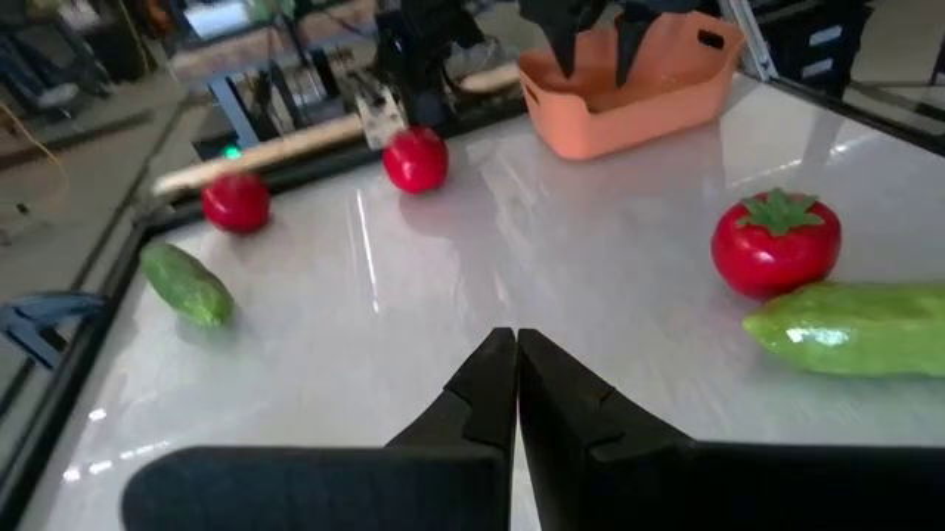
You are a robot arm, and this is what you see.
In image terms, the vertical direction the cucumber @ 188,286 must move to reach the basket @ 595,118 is up.
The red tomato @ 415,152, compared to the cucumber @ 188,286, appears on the right side in the image.
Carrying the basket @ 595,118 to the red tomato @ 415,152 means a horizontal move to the left in the frame.
